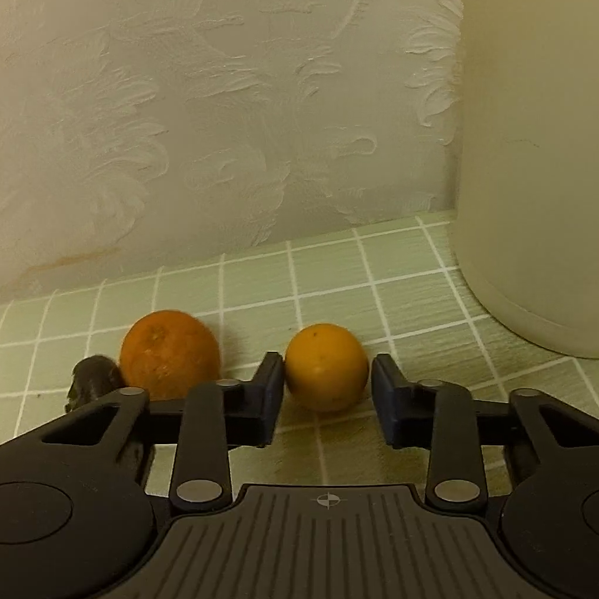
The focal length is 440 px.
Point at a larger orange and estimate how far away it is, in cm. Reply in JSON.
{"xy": [169, 361], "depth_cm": 15.8}
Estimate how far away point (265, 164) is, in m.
0.24
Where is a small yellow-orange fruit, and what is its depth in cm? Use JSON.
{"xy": [326, 376], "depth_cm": 15.2}
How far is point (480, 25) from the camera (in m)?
0.13
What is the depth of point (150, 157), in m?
0.22
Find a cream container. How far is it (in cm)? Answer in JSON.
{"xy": [594, 117], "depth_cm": 10.3}
